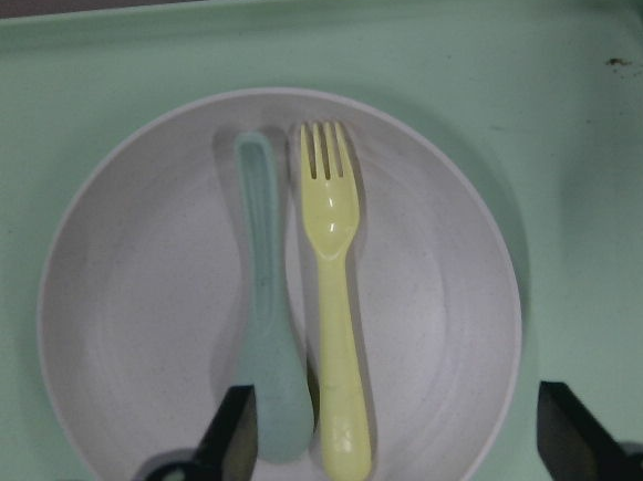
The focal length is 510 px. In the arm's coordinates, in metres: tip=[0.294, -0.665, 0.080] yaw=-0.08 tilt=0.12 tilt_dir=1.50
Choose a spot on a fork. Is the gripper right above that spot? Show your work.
Fork: at (335, 315)
Where the gripper would land: (385, 346)
Error right in the image ≈ -0.022 m
Error up in the image ≈ 0.015 m
Image right, in the arm's axes = (cos(yaw), sin(yaw)) = (cos(-0.08), sin(-0.08)) = (0.997, -0.080)
Image up, in the arm's axes = (-sin(yaw), cos(yaw)) = (0.080, 0.997)
Move = error right × image right + error up × image up = -0.022 × (0.997, -0.080) + 0.015 × (0.080, 0.997) = (-0.021, 0.017) m
New position = tip + move = (0.294, -0.665) + (-0.021, 0.017) = (0.273, -0.648) m
Length of the move = √((-0.021)² + 0.017²) = 0.027 m
Lined up (within 0.02 m)? 0.027 ≥ 0.02, so no
